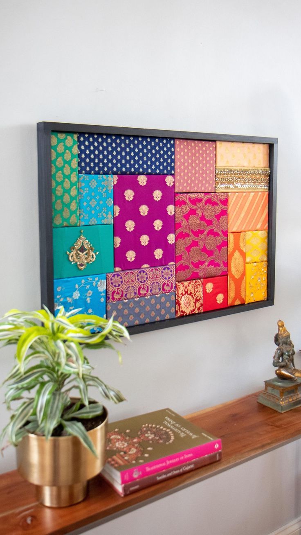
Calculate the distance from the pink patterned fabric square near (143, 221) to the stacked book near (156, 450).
58 centimeters.
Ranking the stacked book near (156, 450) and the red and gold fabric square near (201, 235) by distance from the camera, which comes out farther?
The red and gold fabric square.
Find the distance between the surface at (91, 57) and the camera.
193 centimeters.
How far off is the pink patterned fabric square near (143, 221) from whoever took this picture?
203 centimeters.
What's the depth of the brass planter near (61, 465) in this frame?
164 centimeters.
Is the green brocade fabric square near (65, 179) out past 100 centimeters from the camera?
Yes.
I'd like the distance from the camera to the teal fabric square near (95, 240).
194 centimeters.
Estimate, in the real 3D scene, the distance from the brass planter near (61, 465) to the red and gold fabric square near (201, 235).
79 centimeters.
